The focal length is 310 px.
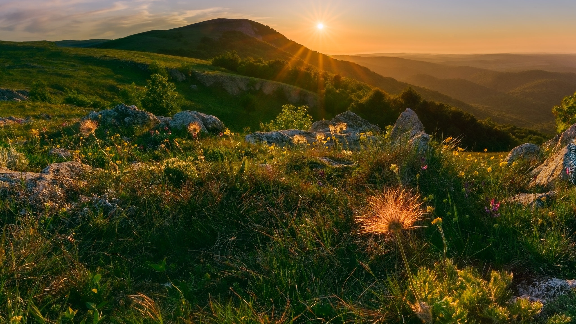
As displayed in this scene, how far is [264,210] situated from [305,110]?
90.1 feet

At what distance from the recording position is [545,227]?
3232 millimetres

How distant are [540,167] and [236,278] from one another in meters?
5.18

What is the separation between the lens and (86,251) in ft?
11.1

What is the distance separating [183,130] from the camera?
34.5 ft

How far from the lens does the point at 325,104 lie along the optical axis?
70.6 m

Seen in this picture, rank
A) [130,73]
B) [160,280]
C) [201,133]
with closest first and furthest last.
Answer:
1. [160,280]
2. [201,133]
3. [130,73]

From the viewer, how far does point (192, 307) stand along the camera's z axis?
8.79ft

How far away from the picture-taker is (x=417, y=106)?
53000mm

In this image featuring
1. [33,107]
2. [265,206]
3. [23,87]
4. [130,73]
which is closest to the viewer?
[265,206]

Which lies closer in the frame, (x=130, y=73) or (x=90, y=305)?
(x=90, y=305)

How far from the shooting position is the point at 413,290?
2.10m

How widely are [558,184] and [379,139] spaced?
2.60 metres

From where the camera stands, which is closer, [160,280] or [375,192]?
[160,280]

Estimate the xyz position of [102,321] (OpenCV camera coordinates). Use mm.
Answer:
(-1524, 1313, 2543)

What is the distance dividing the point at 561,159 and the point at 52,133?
12.6 metres

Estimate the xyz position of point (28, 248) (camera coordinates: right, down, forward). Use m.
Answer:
(-2.60, 0.87, 3.10)

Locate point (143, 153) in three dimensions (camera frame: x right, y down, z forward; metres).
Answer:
(-3.76, -0.23, 8.02)

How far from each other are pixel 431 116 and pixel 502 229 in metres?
54.9

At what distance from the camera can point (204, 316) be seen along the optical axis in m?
2.46

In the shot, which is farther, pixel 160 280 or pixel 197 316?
pixel 160 280

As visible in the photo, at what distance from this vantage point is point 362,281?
2.87m

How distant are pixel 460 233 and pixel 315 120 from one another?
6290 centimetres
